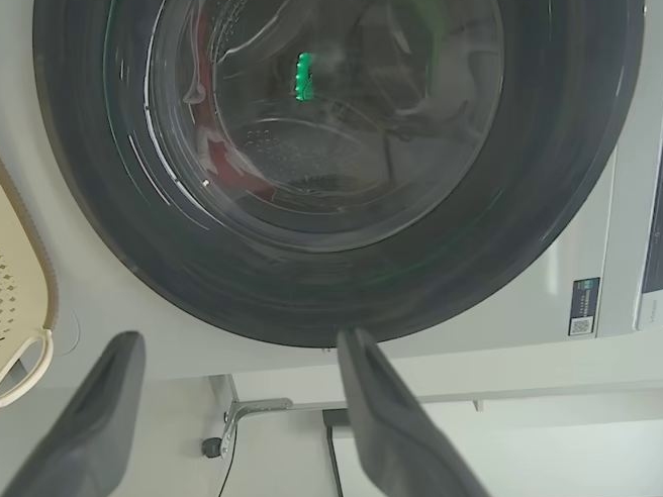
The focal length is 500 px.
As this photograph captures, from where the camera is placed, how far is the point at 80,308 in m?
0.497

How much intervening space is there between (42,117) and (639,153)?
0.479m

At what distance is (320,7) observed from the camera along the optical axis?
41.7 cm

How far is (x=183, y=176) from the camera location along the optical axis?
0.447m

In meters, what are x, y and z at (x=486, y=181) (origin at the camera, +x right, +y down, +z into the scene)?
(0.123, -0.054, 0.433)

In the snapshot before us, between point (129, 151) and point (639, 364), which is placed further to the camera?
point (639, 364)

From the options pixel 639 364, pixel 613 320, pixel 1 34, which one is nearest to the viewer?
pixel 1 34

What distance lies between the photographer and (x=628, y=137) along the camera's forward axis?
16.89 inches

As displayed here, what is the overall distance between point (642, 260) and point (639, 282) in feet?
0.074

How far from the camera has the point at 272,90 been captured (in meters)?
0.449

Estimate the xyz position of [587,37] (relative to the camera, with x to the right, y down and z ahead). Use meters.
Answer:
(0.173, -0.144, 0.382)

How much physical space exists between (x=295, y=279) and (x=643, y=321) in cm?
32.4

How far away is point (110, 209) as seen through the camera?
40.9 cm

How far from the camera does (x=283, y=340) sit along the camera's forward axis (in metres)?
0.471

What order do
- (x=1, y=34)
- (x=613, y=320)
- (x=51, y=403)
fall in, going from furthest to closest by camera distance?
(x=51, y=403)
(x=613, y=320)
(x=1, y=34)

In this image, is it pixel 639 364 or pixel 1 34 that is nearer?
pixel 1 34

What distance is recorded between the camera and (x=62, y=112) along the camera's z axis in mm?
374

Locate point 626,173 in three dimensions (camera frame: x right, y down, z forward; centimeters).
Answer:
(23.2, -5.9, 44.3)

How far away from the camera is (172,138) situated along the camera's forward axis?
437 mm

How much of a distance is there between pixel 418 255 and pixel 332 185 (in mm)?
101

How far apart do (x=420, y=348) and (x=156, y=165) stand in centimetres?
31.6

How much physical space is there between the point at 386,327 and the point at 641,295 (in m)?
0.231

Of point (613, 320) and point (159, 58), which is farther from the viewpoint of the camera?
point (613, 320)
